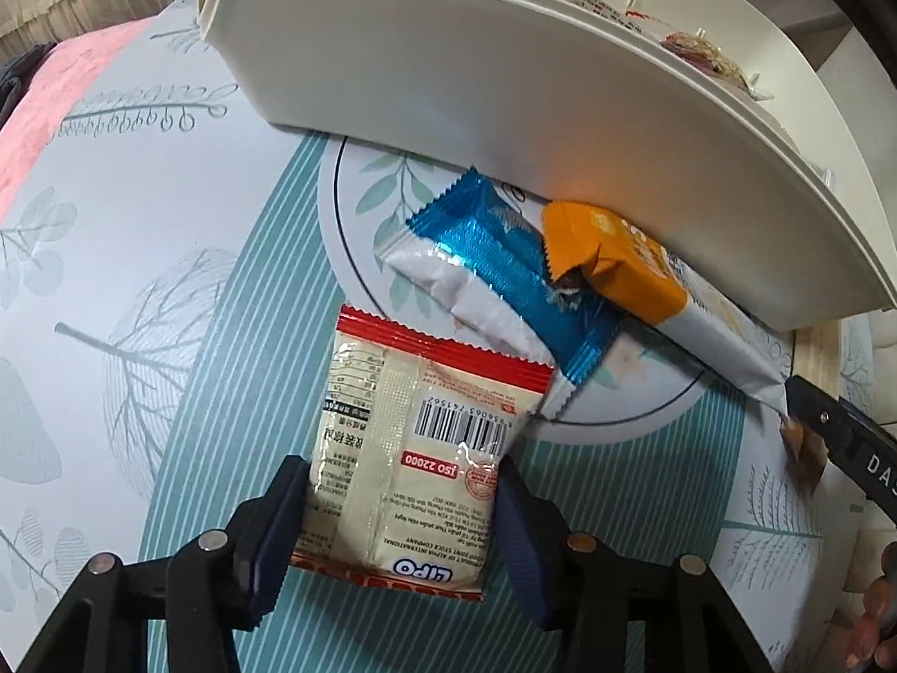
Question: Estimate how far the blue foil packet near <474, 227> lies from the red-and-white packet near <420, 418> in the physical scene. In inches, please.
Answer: 2.5 in

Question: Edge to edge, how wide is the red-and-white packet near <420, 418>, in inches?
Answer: 2.0 in

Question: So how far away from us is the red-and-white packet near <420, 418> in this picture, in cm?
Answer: 10.7 cm

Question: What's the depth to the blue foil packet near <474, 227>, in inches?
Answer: 4.7 in

